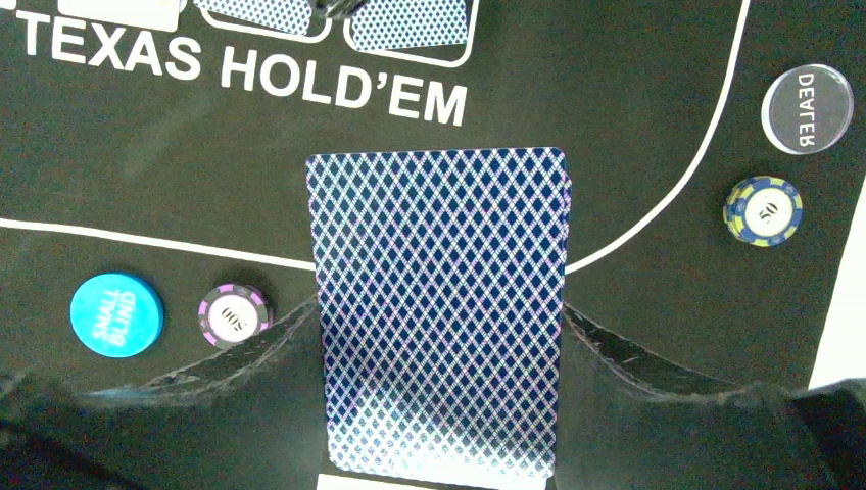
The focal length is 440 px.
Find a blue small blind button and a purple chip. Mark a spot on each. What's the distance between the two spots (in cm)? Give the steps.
Blue small blind button: at (116, 313), depth ≈ 25.2 cm
Purple chip: at (235, 313), depth ≈ 25.1 cm
Offset in the image plane ≈ 7.0 cm
Depth offset = 25.2 − 25.1 = 0.1 cm
Straight-line distance = √(offset in the image plane² + depth offset²) = √(7.0² + 0.1²) = 7.0 cm
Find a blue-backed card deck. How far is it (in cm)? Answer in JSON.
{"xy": [439, 255], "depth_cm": 10.8}
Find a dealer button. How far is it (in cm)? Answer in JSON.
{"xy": [807, 109], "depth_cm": 25.3}
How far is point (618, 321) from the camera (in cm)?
26.9
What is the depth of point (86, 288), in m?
0.250
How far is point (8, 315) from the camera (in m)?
0.256
